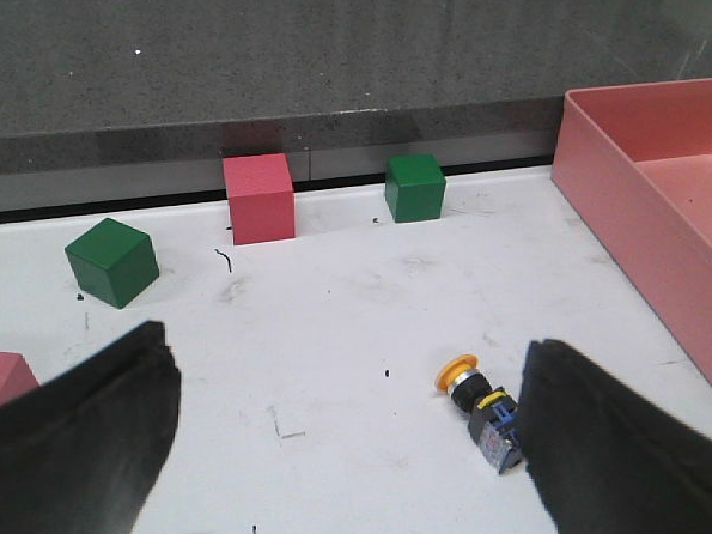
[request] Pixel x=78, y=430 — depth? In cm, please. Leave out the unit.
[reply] 7.8
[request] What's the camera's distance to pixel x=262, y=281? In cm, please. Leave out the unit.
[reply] 52.9
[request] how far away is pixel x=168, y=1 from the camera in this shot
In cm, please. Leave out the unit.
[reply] 72.3
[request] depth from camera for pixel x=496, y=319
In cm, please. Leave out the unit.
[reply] 50.9
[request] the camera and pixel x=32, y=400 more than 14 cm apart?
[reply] No
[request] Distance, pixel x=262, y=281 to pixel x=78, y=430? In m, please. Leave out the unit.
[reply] 0.453
